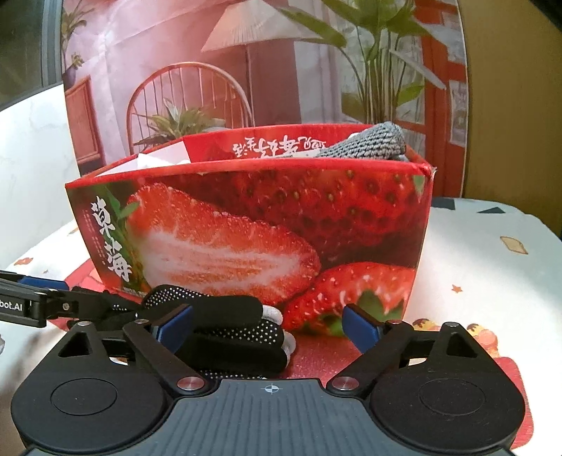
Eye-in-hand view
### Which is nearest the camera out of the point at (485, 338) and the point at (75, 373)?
The point at (75, 373)

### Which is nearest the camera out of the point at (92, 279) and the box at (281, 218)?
The box at (281, 218)

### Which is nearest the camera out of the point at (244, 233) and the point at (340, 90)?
The point at (244, 233)

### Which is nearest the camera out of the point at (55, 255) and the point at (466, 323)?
The point at (466, 323)

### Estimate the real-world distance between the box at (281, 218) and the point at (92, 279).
28.1 cm

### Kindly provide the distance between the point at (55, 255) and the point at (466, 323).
58.4 cm

